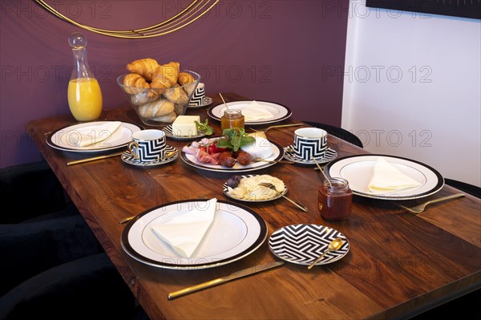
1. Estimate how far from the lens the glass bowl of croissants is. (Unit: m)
The range from the camera to the glass bowl of croissants is 2.40 meters.
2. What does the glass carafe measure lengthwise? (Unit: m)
The longest side of the glass carafe is approximately 0.26 meters.
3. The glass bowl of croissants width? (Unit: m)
The glass bowl of croissants is roughly 0.21 meters across.
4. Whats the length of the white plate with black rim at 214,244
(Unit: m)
The object referred to as the white plate with black rim at 214,244 is roughly 0.29 meters long.
